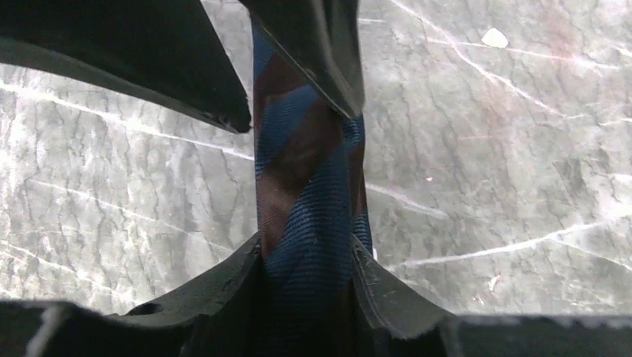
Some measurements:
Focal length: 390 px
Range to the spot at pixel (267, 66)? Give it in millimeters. 150mm
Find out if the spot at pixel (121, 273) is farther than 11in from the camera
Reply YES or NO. NO
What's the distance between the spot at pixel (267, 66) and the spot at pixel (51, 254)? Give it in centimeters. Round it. 13cm
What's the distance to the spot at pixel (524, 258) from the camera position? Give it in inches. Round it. 6in
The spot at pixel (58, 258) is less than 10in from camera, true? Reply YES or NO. YES
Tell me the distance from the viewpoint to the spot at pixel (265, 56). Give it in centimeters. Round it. 16cm
